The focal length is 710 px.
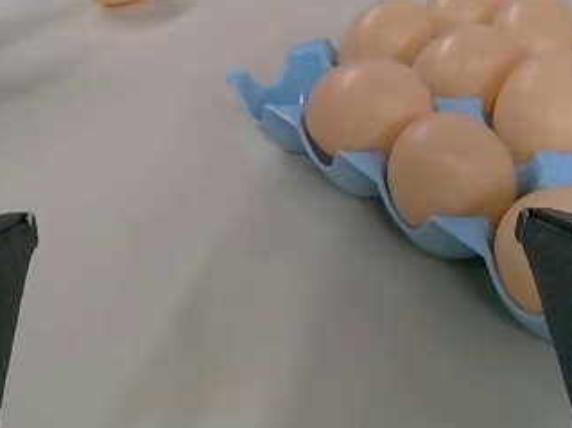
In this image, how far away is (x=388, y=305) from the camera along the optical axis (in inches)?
9.89

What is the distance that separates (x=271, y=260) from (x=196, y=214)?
0.146ft

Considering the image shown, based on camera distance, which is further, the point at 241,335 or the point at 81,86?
the point at 81,86

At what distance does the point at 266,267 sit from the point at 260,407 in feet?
0.21

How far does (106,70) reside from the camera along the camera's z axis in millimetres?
414

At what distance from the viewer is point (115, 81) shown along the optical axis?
0.40 metres

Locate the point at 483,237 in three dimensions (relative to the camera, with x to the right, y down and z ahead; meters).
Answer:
(0.065, 0.007, 0.241)

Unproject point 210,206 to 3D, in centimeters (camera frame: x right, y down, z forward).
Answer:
(-3.2, -0.3, 30.1)

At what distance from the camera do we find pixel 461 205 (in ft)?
0.81

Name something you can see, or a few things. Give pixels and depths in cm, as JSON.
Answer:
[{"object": "carton", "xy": [284, 90], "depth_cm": 34.4}]

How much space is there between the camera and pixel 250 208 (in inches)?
11.81

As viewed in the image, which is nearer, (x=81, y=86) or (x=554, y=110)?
(x=554, y=110)

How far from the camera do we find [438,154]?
0.25 m

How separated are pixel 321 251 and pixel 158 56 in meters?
0.21

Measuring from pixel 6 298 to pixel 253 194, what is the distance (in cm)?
21.8

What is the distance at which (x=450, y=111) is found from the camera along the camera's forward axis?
0.27 metres

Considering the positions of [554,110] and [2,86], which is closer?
[554,110]

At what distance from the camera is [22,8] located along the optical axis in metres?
0.50
